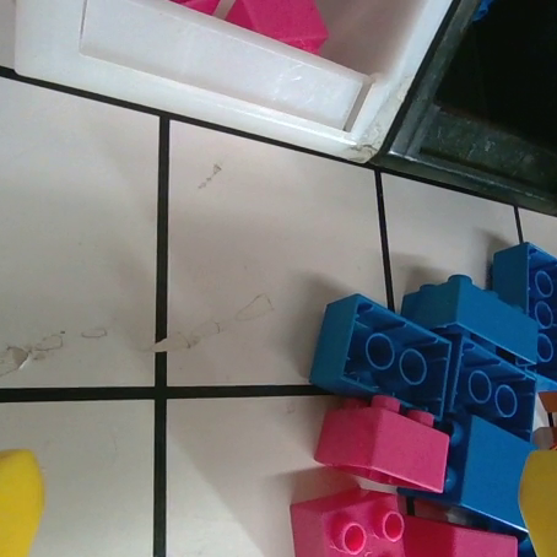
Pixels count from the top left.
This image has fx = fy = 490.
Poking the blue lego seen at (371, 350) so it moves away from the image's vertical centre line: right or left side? left
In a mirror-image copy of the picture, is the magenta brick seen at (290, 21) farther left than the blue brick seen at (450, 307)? no
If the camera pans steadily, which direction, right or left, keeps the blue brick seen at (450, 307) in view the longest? right
